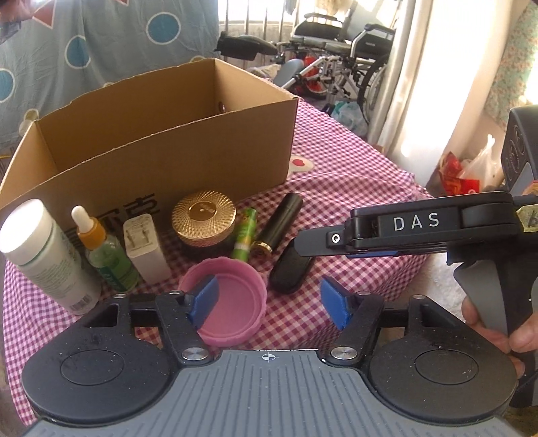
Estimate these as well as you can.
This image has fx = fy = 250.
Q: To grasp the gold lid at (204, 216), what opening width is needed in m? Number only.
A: 0.054
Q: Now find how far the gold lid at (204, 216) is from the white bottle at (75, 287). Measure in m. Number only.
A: 0.128
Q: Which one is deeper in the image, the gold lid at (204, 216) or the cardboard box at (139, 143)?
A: gold lid
